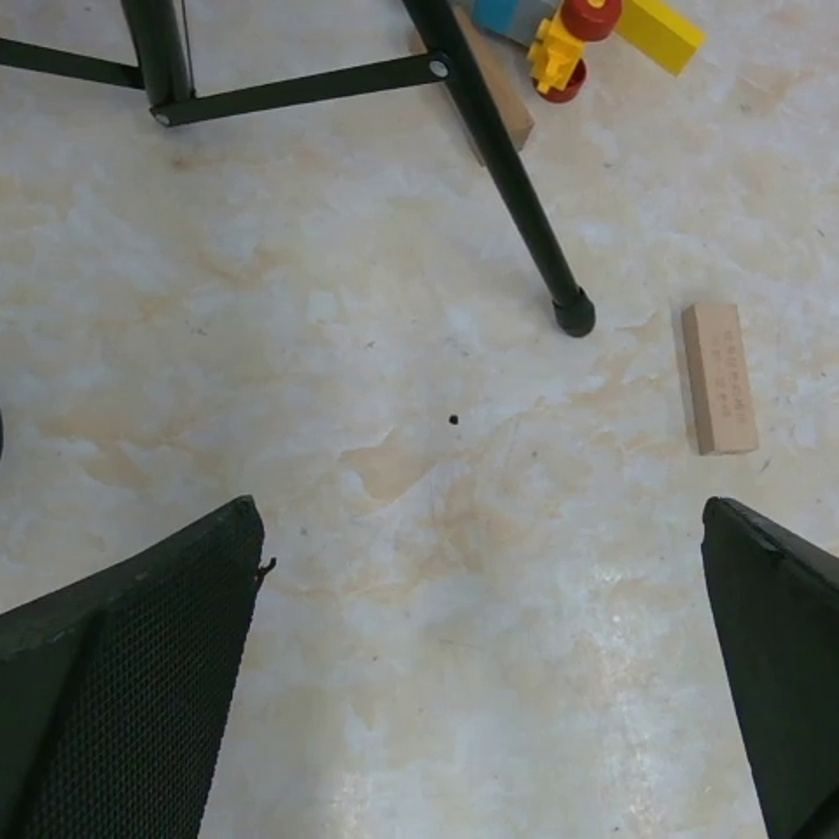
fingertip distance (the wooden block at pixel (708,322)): 267 mm
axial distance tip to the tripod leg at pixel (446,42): 159 mm
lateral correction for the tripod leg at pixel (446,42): left
